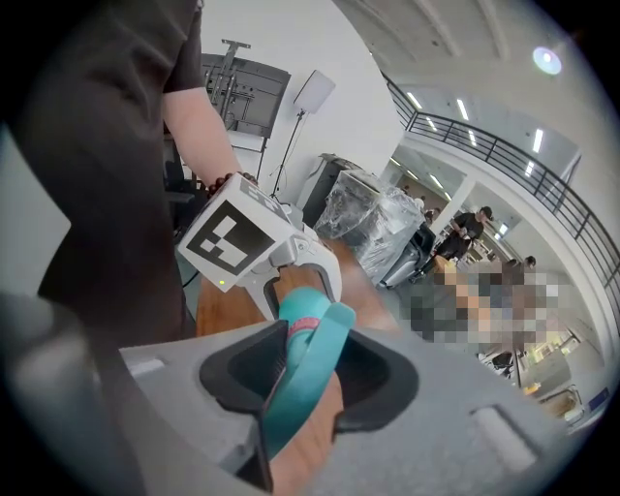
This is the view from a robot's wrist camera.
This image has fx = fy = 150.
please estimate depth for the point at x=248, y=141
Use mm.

1258 millimeters or so.

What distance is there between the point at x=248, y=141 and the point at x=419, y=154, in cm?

Roughly 429.3 centimeters.

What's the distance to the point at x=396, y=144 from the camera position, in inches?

Estimated at 77.6 inches.

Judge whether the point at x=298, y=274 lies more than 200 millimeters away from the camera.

yes

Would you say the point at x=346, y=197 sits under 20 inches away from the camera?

no

